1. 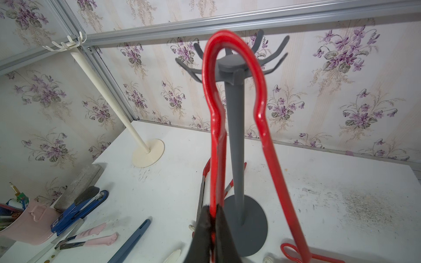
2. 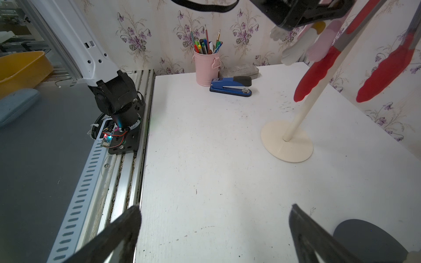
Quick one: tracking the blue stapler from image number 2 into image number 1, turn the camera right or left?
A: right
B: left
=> B
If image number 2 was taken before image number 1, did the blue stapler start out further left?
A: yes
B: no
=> B
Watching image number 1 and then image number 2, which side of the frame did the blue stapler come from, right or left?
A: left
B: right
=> A
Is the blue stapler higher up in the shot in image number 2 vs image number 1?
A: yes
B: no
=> A
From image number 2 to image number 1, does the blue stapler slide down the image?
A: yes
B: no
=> A
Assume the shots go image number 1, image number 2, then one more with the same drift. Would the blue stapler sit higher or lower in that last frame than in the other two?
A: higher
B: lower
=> A
